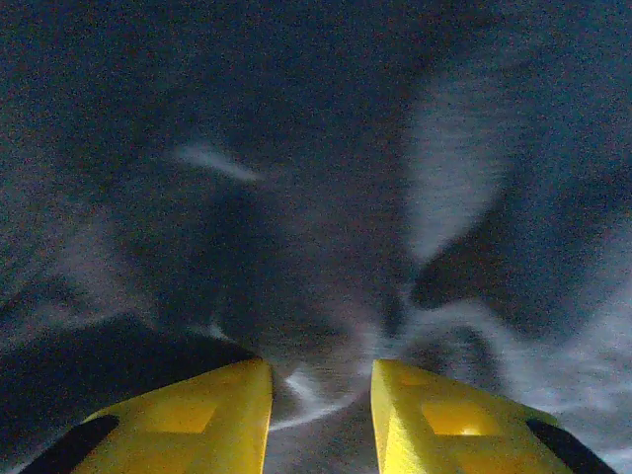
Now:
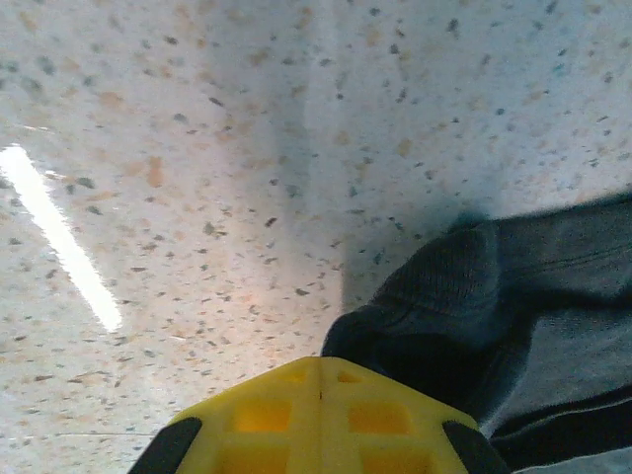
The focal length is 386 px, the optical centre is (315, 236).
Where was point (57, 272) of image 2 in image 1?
out of view
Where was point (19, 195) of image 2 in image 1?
out of view
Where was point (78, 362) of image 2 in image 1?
out of view
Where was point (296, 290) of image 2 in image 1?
out of view
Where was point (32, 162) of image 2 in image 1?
out of view
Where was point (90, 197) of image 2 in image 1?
out of view
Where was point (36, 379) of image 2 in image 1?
out of view
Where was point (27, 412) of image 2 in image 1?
out of view
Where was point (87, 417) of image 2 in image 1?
out of view
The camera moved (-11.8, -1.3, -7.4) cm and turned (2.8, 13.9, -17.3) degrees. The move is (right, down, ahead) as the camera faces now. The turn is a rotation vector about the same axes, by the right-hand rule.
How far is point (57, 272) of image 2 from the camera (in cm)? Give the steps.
Match in image 1: out of view, so can't triangulate
Depth ≈ 9.5 cm
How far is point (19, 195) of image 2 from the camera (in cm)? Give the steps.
Match in image 1: out of view, so can't triangulate
Depth ≈ 8.3 cm
